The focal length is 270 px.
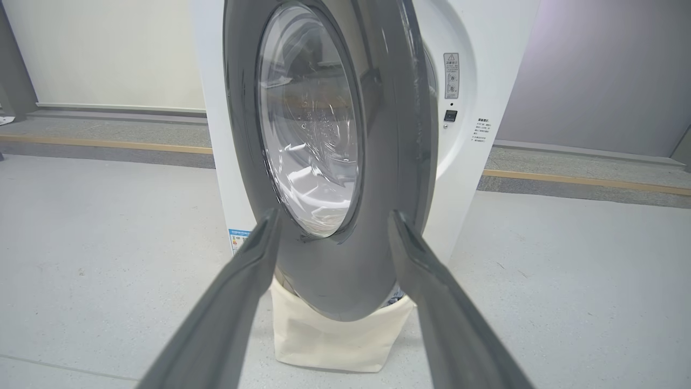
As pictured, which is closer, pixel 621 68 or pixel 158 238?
pixel 158 238

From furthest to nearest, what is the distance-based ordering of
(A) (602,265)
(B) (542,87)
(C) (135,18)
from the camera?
(B) (542,87) > (C) (135,18) > (A) (602,265)

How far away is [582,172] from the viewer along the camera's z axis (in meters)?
1.31

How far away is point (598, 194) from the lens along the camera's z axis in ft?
4.20

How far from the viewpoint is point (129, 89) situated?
132.8 cm

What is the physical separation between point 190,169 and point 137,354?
0.91 metres

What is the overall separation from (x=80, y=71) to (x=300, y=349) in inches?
69.42

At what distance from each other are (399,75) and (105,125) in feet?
5.74

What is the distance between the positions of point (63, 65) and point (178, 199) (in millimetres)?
1086

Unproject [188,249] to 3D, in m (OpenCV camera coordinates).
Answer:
(-0.470, 0.179, 0.791)

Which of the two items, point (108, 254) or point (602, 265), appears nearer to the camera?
point (108, 254)

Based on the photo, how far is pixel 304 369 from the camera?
526 mm

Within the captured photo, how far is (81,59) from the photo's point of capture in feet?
4.14

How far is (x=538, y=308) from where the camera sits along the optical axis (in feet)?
2.33

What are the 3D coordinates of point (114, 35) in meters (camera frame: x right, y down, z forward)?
(-1.103, -0.745, 1.204)

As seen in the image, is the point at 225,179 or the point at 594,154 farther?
the point at 594,154

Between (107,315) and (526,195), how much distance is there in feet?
5.37

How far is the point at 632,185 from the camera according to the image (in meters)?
1.26

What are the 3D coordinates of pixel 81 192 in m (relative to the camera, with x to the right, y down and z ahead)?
(-1.054, 0.006, 1.019)

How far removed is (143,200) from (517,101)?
6.027 ft

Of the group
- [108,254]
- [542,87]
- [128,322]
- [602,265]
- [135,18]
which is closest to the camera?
[128,322]

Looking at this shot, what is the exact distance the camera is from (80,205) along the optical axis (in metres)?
0.95

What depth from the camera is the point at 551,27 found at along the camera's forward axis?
1239 mm
